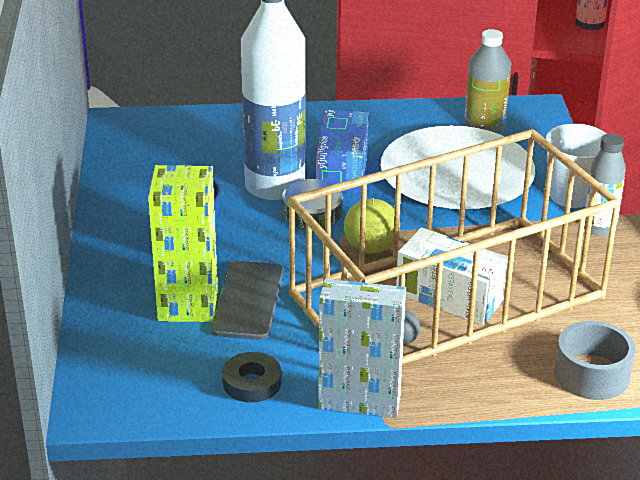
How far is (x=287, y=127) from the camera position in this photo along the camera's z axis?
1.972 metres

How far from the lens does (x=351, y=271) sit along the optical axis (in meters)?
1.647

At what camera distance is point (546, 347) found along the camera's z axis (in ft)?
5.818

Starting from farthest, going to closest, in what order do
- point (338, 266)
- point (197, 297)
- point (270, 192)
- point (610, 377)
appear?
1. point (270, 192)
2. point (338, 266)
3. point (197, 297)
4. point (610, 377)

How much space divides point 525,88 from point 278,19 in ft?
3.900

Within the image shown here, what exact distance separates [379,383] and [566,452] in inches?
55.94

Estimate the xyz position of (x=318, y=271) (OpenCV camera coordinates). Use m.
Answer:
(-0.002, 0.042, 1.899)

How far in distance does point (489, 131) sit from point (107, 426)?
81.2 centimetres

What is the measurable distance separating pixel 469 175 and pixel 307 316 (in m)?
0.404

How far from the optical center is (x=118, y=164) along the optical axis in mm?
2112

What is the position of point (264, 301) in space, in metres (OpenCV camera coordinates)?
(-0.072, 0.079, 1.832)

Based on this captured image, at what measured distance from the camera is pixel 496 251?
1.938 m

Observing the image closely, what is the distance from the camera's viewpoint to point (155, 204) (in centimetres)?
170.6

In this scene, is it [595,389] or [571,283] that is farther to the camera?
[571,283]

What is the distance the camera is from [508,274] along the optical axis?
1743 mm

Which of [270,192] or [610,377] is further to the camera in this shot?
[270,192]

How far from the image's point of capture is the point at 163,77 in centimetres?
424.6

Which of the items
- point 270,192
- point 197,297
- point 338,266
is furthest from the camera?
point 270,192

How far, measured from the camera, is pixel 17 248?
1.469m

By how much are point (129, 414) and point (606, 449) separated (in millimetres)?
1555

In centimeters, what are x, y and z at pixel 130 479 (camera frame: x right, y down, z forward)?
(-38.5, 48.7, 288.9)

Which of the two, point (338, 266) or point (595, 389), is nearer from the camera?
point (595, 389)

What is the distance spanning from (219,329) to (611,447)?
1.434 metres
